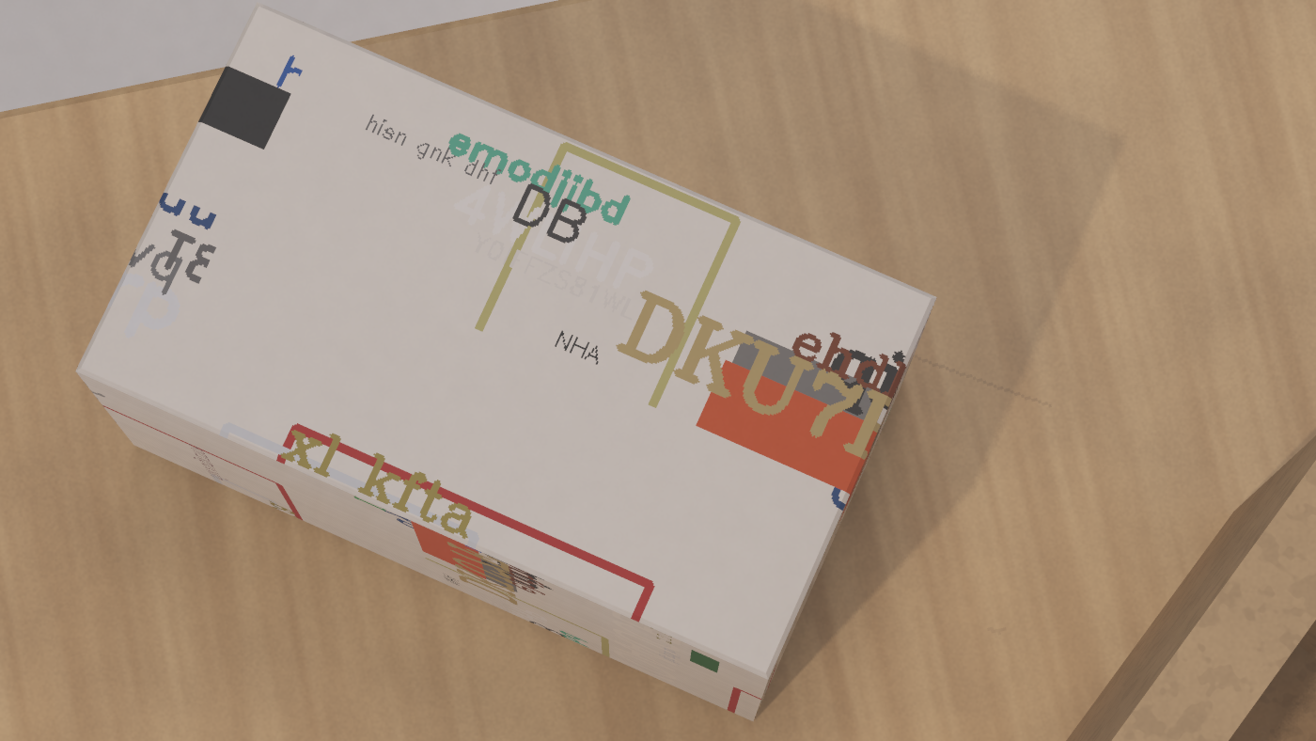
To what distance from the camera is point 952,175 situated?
0.650 metres

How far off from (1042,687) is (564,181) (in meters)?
0.137

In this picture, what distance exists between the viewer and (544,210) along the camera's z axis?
57.5 cm

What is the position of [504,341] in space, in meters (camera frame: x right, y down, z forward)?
(-0.026, -0.005, 0.570)

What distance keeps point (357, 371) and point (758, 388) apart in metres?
0.067

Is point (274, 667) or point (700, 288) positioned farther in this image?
point (274, 667)

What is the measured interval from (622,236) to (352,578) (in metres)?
0.099

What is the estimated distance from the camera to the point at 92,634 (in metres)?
0.630

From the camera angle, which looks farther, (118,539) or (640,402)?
(118,539)

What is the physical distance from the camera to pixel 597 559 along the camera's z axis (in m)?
0.563

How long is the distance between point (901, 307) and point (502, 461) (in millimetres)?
72

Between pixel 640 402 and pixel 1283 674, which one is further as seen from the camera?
pixel 1283 674

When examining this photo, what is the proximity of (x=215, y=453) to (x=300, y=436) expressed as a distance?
1.29 inches

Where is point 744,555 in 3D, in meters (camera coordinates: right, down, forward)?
(0.014, 0.031, 0.563)

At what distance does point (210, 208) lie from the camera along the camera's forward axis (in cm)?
57.5

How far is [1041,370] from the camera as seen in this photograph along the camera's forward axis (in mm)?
642

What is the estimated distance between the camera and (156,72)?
1.311m

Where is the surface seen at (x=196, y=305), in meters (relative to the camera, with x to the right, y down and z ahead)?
(-0.077, -0.011, 0.571)

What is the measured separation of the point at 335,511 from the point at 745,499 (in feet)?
0.258

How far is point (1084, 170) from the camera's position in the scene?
2.132 feet

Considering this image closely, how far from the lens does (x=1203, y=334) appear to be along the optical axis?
644 millimetres
